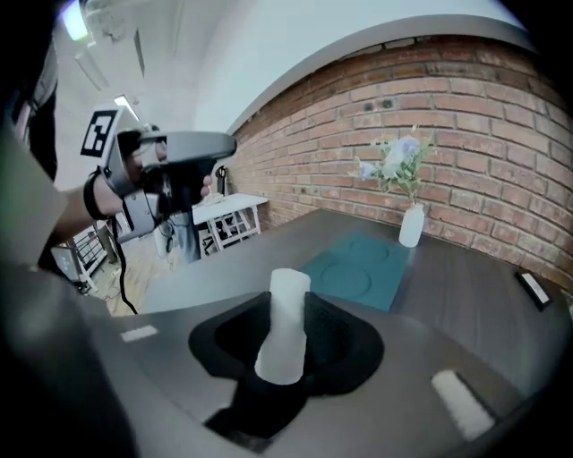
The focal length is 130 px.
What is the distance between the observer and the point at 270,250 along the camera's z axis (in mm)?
407

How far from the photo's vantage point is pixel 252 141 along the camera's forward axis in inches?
39.86

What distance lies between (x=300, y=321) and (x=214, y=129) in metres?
1.958

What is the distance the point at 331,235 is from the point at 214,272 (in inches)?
14.80

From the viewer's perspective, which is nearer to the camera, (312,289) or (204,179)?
(204,179)

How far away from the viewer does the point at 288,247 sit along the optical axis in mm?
410

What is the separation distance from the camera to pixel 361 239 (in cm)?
28.2

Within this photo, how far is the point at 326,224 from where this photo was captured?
0.527 meters

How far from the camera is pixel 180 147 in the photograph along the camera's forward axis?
9.8cm

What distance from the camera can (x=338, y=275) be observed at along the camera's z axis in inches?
7.83

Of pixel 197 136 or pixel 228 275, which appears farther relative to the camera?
pixel 228 275

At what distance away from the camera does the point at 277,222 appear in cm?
111.7

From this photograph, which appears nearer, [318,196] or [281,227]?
[281,227]

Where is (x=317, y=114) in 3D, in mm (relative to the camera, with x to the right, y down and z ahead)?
(131, -521, 508)

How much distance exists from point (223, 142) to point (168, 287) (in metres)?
0.393

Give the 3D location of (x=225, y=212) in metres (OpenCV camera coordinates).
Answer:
(-0.446, -0.102, 0.890)

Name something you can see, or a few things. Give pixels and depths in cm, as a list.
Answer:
- white tube (285, 334): 8.8 cm

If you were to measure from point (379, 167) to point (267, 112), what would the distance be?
843mm
